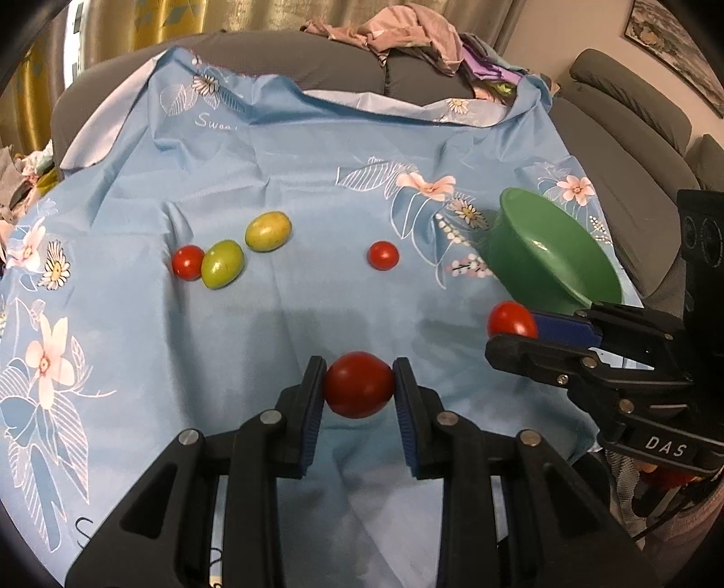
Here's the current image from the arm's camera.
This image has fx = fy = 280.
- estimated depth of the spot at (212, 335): 7.4 in
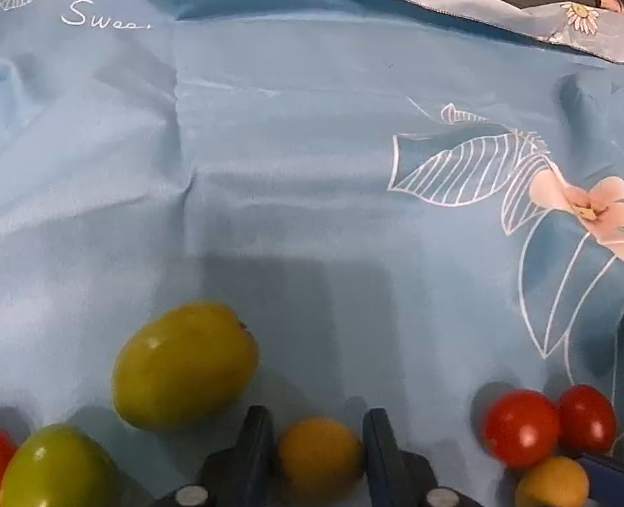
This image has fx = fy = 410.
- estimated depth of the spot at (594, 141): 10.2 in
